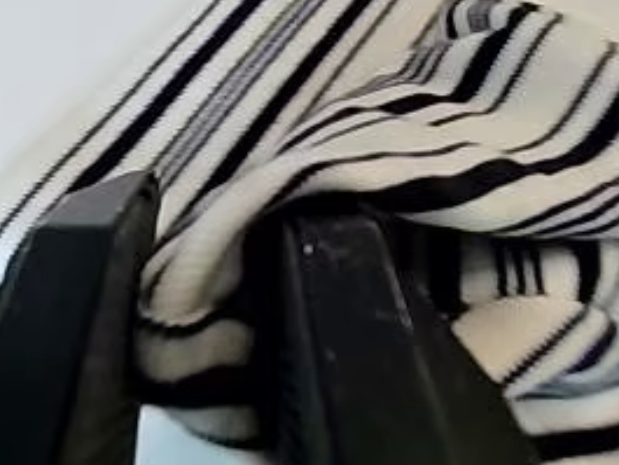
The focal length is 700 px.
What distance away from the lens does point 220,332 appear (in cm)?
8.1

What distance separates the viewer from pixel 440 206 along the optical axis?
97 millimetres

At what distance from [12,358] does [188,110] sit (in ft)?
0.259

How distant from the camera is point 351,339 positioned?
0.065 metres

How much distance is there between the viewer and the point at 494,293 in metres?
0.102

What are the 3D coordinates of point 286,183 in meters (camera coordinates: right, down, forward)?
(-0.003, -0.006, 0.085)

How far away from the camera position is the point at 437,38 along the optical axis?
0.463 ft

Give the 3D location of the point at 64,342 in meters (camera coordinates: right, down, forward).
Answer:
(-0.022, 0.010, 0.061)

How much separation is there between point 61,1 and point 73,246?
0.090 meters

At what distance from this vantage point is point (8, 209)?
0.121 m

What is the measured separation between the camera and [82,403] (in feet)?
0.198

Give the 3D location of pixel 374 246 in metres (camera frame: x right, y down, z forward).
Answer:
(0.007, 0.001, 0.074)

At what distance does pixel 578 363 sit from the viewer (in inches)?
3.81

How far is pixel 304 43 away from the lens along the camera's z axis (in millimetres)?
138

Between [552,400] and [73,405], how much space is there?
0.061 meters
